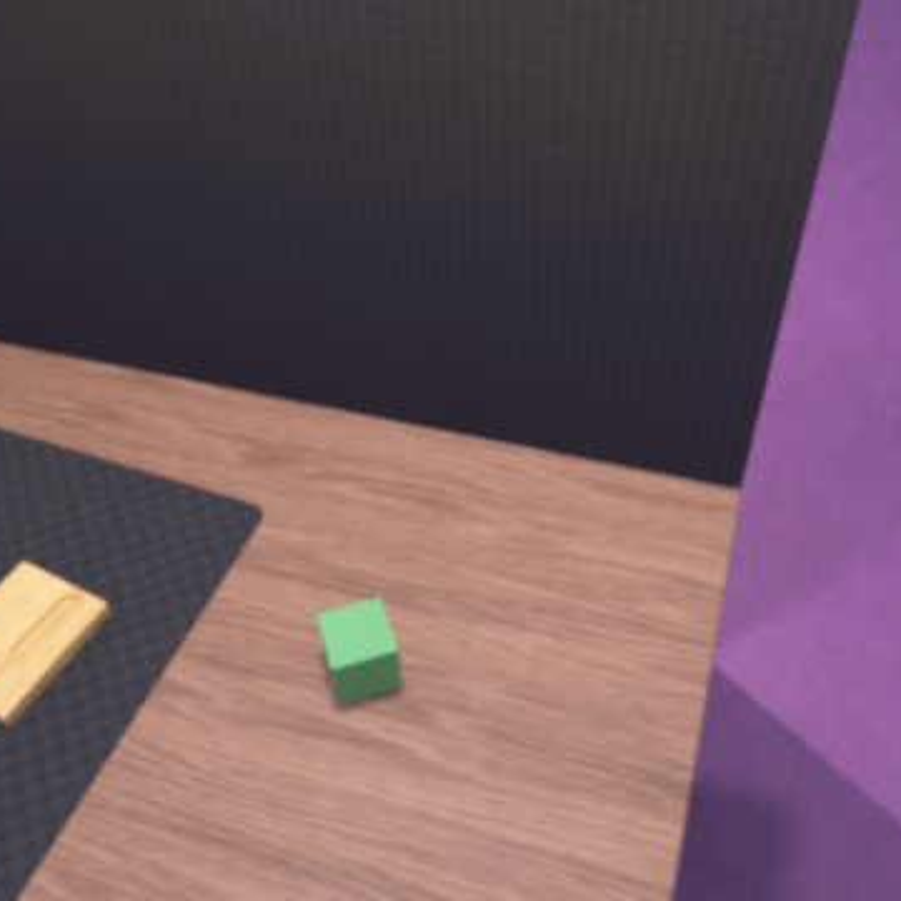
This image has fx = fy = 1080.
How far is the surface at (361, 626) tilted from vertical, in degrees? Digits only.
90
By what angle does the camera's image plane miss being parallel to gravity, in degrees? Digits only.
48
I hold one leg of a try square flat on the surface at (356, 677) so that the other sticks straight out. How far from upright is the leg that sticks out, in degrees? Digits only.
89
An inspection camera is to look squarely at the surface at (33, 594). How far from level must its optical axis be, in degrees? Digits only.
90
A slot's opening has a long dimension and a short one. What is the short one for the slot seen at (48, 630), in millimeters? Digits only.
26
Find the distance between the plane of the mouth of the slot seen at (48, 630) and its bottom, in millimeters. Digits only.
3
